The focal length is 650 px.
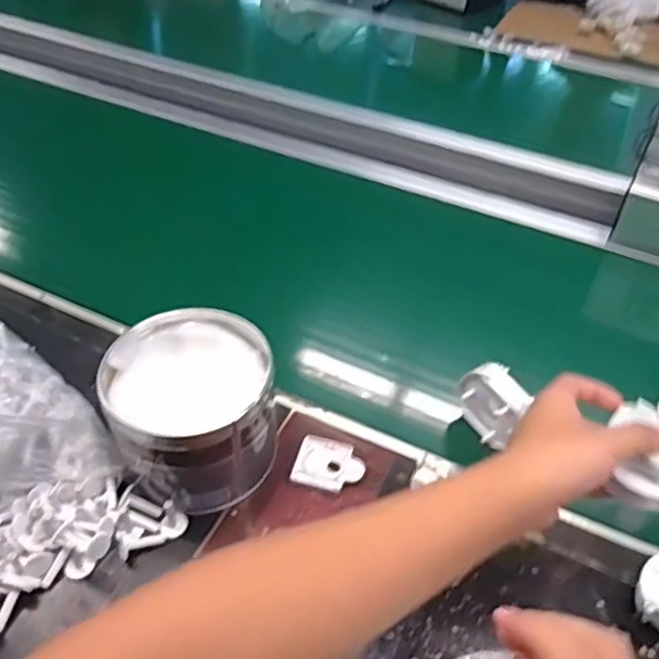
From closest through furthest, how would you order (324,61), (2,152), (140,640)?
(140,640)
(324,61)
(2,152)

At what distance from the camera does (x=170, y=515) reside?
0.503m

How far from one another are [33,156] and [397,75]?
99.2 centimetres

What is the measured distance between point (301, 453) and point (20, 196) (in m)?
1.517

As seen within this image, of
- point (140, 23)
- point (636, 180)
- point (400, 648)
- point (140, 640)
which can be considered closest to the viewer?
point (140, 640)

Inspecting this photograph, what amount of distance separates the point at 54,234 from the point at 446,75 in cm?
116.4

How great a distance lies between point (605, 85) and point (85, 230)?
4.651 feet

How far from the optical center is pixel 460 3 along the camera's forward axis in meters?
1.433

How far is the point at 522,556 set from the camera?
0.496 m

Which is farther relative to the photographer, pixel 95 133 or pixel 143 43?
pixel 143 43

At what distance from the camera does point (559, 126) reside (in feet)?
5.591

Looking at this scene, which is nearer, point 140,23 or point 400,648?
point 400,648

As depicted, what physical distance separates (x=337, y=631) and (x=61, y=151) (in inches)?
66.51

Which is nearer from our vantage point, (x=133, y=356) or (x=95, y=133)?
(x=133, y=356)

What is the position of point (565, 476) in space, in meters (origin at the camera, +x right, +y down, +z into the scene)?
(0.141, 0.088, 0.390)

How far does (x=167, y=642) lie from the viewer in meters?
0.271

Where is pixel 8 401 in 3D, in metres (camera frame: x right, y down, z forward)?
(-0.277, 0.062, 0.562)

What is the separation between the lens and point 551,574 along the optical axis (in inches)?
19.13

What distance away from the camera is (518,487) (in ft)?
1.242

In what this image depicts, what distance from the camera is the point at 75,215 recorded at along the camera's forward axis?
1.822m

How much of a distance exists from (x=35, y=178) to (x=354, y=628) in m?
1.780

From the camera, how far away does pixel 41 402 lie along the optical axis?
1.857ft

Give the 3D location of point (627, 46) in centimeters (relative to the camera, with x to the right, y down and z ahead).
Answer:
(57.4, -54.7, 126.1)
